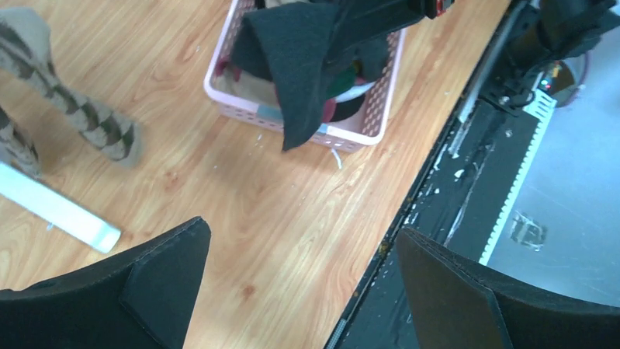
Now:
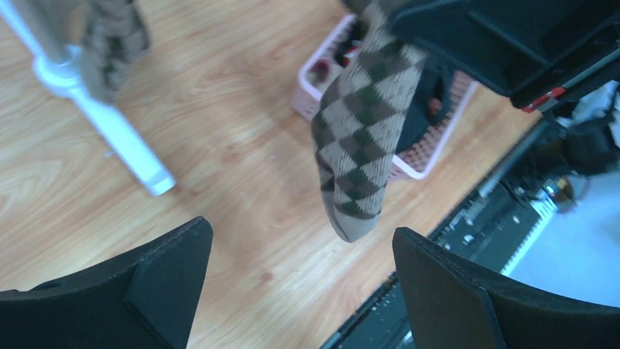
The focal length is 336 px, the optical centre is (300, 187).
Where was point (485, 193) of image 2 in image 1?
[465, 117]
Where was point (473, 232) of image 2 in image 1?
[462, 164]
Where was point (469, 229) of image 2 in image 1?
[457, 163]
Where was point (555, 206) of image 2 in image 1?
[553, 100]
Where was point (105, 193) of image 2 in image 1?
[60, 266]
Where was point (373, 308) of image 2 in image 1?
[372, 283]
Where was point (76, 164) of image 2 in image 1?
[22, 248]
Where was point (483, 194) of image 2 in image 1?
[463, 118]
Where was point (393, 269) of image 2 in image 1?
[383, 236]
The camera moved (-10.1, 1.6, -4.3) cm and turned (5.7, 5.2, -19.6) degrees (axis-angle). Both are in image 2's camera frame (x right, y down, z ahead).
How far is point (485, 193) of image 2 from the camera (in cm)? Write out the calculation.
Match in image 1: (465, 117)
Lens distortion: small
Without the rotation = (465, 117) rotated by (-5.7, -5.2, 19.6) degrees = (436, 204)
Parallax in x = 436 - 485 = -49 px
Pixels from centre = 436 - 300 = 136 px
Depth = (focal length * move right - pixels from centre * move ahead) / parallax = (336 * (-10.1) - 136 * (-4.3)) / (-49) = (-3393.6 - (-584.8)) / (-49) = -2808.8 / (-49) = 57.3 cm
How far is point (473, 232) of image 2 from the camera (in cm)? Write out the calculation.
Match in image 1: (462, 164)
Lens distortion: small
Without the rotation = (462, 164) rotated by (-5.7, -5.2, 19.6) degrees = (420, 246)
Parallax in x = 420 - 473 = -53 px
Pixels from centre = 420 - 300 = 120 px
Depth = (focal length * move right - pixels from centre * move ahead) / parallax = (336 * (-10.1) - 120 * (-4.3)) / (-53) = (-3393.6 - (-516)) / (-53) = -2877.6 / (-53) = 54.3 cm
